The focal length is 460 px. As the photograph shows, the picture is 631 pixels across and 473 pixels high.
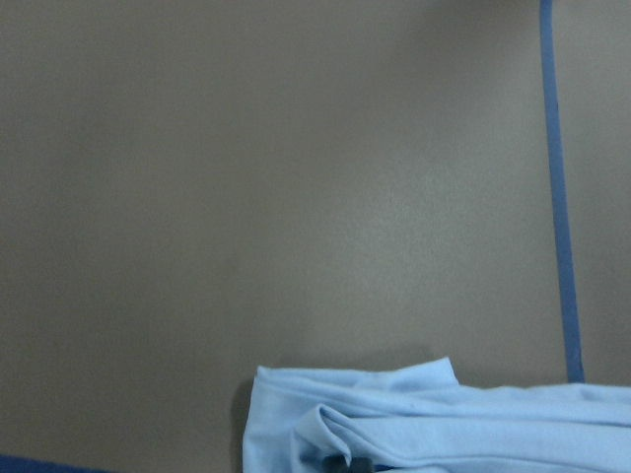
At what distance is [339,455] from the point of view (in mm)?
172

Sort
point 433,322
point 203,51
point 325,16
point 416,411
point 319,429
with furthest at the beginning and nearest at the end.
1. point 325,16
2. point 203,51
3. point 433,322
4. point 416,411
5. point 319,429

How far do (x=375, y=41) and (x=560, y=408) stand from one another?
8.70 inches

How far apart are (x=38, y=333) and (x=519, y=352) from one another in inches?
8.32

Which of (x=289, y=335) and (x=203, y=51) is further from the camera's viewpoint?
(x=203, y=51)

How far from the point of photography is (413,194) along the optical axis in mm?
243

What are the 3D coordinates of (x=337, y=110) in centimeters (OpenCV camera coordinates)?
(1.2, -7.0, 25.1)

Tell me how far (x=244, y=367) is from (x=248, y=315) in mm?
21

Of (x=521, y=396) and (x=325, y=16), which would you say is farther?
(x=325, y=16)

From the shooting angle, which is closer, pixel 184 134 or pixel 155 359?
pixel 155 359

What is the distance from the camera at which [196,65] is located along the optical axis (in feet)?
0.781

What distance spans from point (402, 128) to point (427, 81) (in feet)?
0.137

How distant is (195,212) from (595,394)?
0.683 feet

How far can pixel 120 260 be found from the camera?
0.629 ft

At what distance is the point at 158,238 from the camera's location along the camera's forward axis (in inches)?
7.83

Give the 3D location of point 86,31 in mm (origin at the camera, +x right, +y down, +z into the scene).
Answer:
(-115, -105, 229)

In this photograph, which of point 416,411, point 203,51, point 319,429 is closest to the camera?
point 319,429

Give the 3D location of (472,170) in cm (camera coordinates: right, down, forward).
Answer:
(8.9, -3.9, 25.9)

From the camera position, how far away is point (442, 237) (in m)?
0.237

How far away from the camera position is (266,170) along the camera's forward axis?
0.225 meters

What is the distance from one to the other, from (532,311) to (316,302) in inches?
4.51

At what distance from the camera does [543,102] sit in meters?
0.295

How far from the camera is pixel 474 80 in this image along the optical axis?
0.939ft
